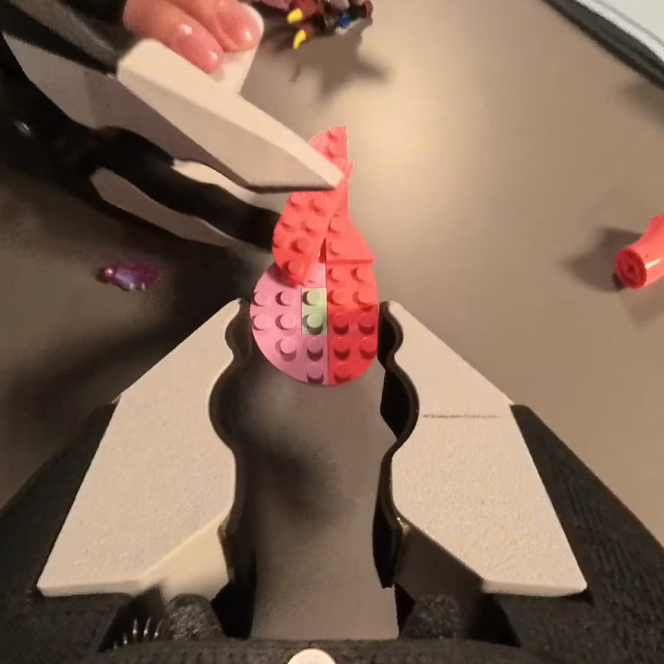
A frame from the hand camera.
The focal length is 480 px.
From the red plate seen at (311, 223), how far is the spot at (201, 603)?
Answer:
11.4 cm
How far does the spot at (201, 603) lie from the point of view of this shot?
Answer:
5.9 cm
From this vantage point, how far off is the red plate seen at (311, 223)?
Answer:
15.0 cm
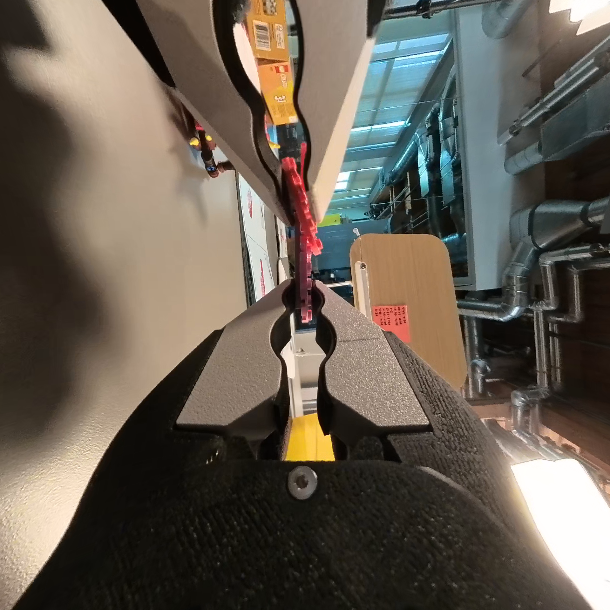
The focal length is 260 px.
From the yellow box seen at (274, 82), how far is the bright red plate seen at (296, 188)?
Answer:
47.9 cm
How far does the bright red plate seen at (296, 188) lie from the point of view of this shot?
Answer:
10.4 cm
From this vantage point, how far off is the yellow box seen at (274, 82)?
Answer:
44.1 cm
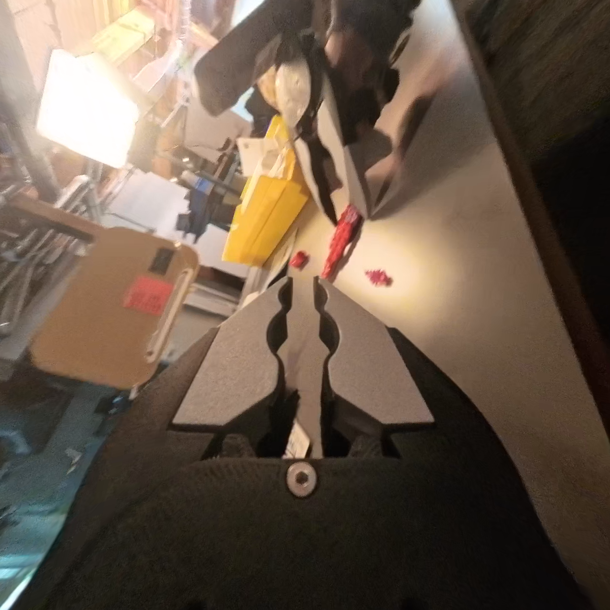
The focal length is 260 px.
From the brown cardboard box seen at (109, 307), how far is the pinkish-red scrap seen at (379, 277)?
Answer:
60.2 cm
How far does the brown cardboard box seen at (109, 307) lie from the point of view of this shot?
Answer:
55.4 cm
From this vantage point, how far off is the pale bench seen at (462, 297)?
Answer:
13.0 cm
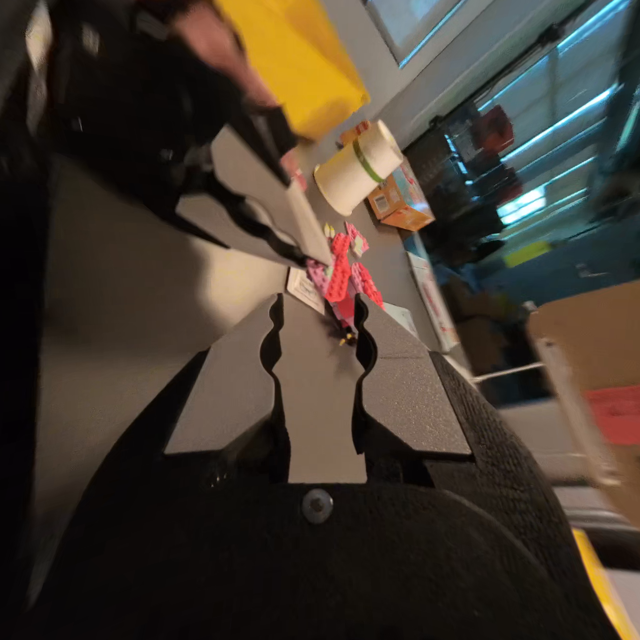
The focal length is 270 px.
From the model seen at (346, 277), how far is the spot at (0, 251)?
Answer:
23.6 cm
How far does the counter seen at (138, 346) lie from the point of view of this shot?
Answer:
15.3 cm
From this vantage point, how far off is the model seen at (346, 277)?
Answer:
28.2 cm
